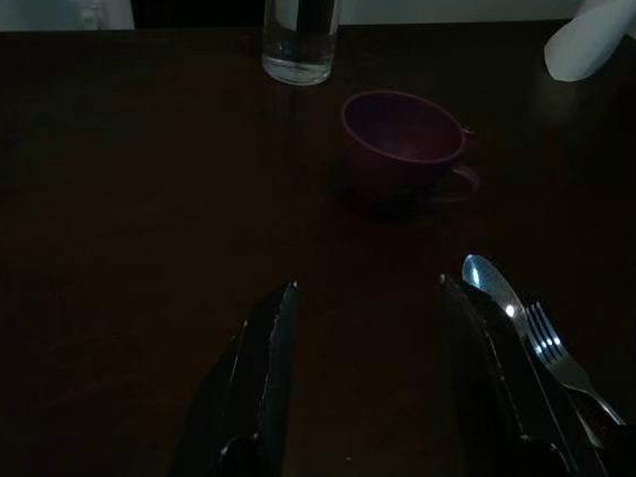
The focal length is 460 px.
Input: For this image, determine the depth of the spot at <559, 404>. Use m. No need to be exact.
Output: About 0.07 m
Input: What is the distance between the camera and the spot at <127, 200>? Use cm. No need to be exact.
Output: About 33 cm
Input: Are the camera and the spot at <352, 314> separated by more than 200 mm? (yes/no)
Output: Yes
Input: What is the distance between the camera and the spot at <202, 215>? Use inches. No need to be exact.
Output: About 13 in
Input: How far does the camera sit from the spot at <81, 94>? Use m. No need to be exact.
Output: About 0.42 m
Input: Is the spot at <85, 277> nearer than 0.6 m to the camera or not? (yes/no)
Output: Yes
